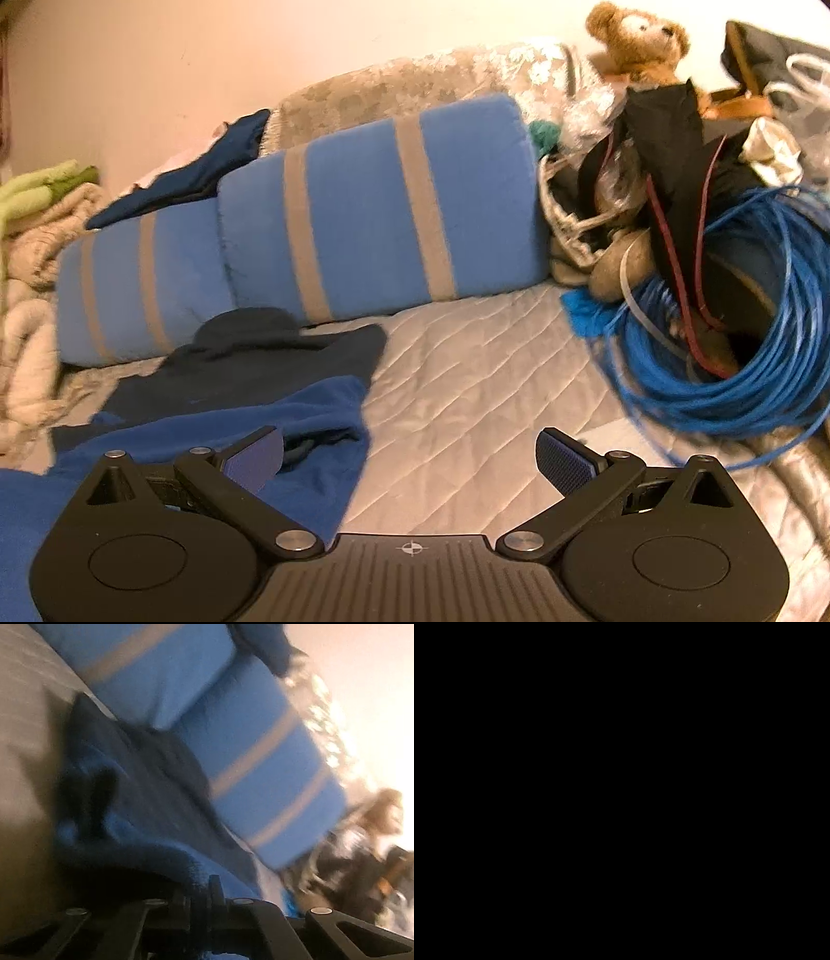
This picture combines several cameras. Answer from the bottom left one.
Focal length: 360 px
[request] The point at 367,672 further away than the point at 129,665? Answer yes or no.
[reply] Yes.
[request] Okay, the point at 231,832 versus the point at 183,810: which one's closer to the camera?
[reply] The point at 183,810.
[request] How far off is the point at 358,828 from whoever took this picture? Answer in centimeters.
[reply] 108.0 centimeters.
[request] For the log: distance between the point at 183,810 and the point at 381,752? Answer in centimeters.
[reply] 94.3 centimeters.
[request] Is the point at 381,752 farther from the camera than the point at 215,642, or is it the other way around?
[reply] The point at 381,752.
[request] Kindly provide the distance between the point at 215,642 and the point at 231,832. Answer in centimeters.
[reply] 45.7 centimeters.
